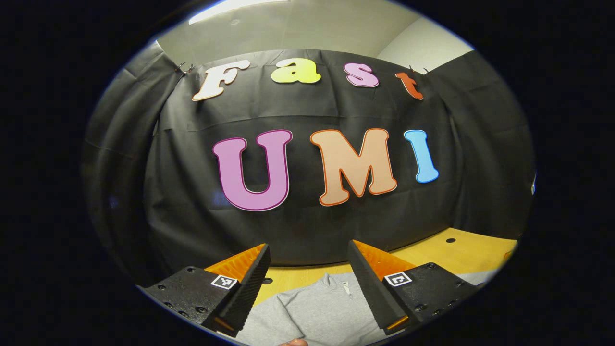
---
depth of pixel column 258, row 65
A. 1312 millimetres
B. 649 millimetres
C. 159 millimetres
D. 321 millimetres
B. 649 millimetres
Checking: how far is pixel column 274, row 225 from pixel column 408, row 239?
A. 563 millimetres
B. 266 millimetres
A. 563 millimetres
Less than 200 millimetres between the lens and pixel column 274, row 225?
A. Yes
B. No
B. No
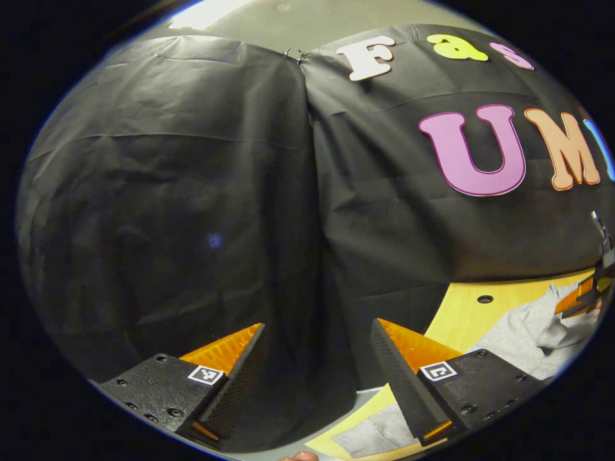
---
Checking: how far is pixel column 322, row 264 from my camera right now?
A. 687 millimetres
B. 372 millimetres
A. 687 millimetres
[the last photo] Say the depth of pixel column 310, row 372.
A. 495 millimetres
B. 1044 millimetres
A. 495 millimetres
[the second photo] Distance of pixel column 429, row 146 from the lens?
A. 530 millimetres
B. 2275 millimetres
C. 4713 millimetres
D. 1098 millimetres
A. 530 millimetres
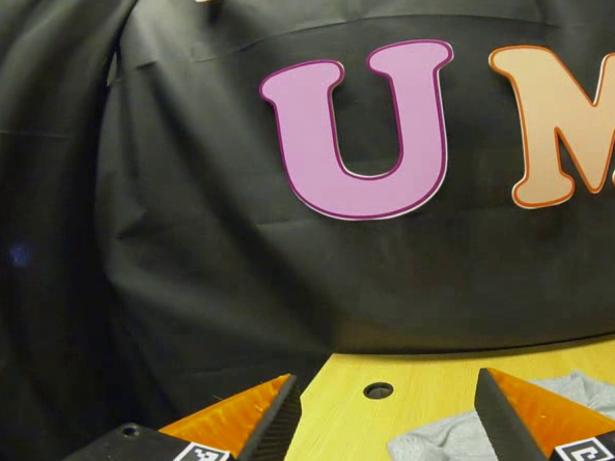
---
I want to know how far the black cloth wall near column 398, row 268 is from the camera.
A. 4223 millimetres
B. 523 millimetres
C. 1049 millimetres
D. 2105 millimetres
B. 523 millimetres
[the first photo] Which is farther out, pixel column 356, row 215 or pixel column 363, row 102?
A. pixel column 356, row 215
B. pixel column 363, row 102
B. pixel column 363, row 102
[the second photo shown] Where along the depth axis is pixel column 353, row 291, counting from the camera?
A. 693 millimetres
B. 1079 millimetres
A. 693 millimetres
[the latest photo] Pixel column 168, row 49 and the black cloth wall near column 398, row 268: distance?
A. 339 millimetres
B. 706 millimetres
B. 706 millimetres
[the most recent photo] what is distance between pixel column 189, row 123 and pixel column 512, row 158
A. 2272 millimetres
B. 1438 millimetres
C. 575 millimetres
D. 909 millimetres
C. 575 millimetres
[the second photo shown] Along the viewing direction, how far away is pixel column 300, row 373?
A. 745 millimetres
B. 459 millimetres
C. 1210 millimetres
B. 459 millimetres
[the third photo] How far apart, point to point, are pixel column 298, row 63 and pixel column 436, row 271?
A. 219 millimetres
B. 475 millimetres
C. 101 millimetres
B. 475 millimetres
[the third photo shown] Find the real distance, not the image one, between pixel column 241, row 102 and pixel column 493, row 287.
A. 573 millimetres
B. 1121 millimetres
A. 573 millimetres
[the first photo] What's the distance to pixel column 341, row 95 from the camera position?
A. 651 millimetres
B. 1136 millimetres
A. 651 millimetres
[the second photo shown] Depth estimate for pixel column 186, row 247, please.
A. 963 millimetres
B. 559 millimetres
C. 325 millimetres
C. 325 millimetres
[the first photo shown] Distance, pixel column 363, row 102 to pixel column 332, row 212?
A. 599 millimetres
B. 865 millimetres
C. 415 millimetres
A. 599 millimetres
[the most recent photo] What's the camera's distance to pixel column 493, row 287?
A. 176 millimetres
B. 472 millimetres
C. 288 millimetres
B. 472 millimetres
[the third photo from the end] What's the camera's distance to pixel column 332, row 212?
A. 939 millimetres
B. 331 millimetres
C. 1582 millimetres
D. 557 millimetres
D. 557 millimetres
